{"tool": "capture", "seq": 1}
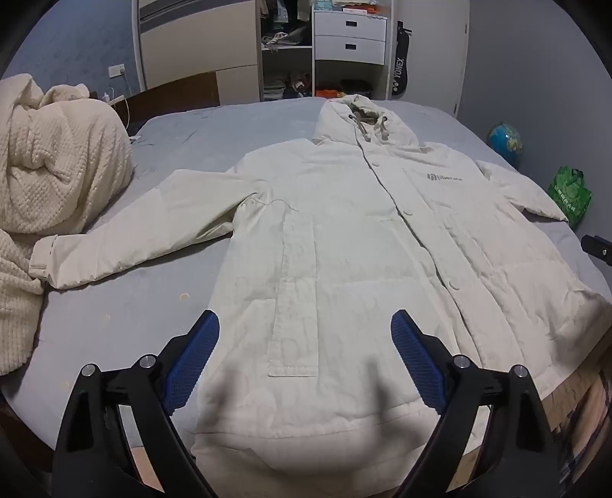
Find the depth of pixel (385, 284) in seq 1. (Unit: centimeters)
19.0 centimeters
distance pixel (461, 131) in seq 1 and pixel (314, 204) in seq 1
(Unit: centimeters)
87.7 centimeters
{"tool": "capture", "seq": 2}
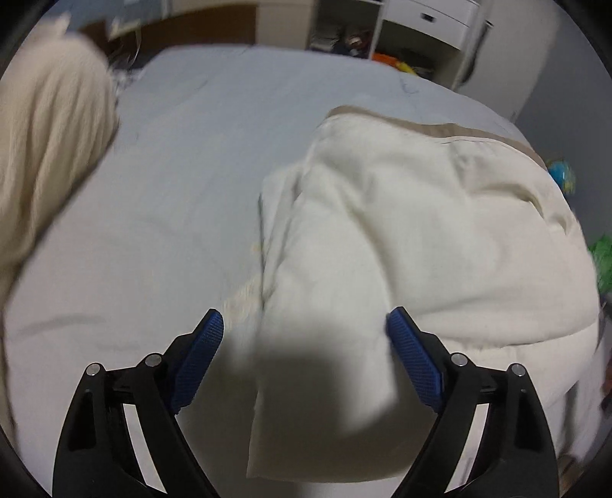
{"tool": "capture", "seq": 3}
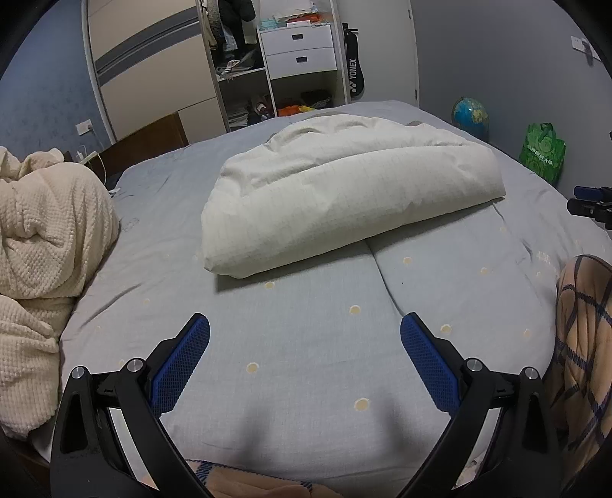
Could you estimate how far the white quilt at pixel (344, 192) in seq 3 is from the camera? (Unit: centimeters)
25.6 centimeters
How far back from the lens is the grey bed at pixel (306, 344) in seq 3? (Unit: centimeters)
21.1 centimeters
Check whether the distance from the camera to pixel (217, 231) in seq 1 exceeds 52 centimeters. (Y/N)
N
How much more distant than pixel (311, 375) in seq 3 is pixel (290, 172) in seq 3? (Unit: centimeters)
9.1 centimeters
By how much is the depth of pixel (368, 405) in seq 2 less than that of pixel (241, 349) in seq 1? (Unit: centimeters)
5.3 centimeters
